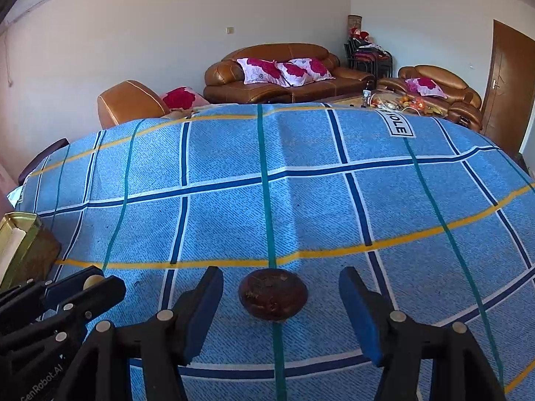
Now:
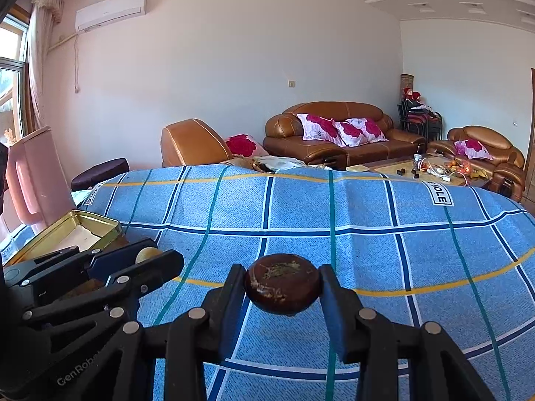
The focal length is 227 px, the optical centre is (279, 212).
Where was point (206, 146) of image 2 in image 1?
[141, 106]
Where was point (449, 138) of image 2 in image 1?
[400, 76]
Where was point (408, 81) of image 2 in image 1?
[355, 21]
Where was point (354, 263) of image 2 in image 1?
[295, 215]
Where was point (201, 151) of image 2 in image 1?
[136, 113]
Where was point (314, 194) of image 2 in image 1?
[239, 133]
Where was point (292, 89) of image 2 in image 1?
[230, 36]
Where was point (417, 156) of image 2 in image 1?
[366, 92]
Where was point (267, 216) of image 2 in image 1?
[184, 170]
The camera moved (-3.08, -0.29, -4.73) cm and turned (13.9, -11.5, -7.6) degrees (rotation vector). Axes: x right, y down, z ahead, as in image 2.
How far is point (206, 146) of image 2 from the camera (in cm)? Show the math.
Same point in image 1: (141, 106)
Lens distortion: too large to triangulate
Depth ≈ 114.7 cm
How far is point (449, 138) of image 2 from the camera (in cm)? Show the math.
Same point in image 1: (400, 76)
Lens distortion: too large to triangulate
Depth ≈ 255.5 cm
